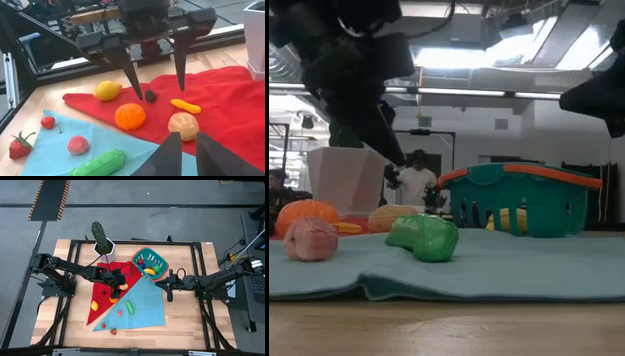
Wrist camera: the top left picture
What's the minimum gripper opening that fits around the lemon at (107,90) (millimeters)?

56

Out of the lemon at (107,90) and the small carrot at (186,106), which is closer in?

small carrot

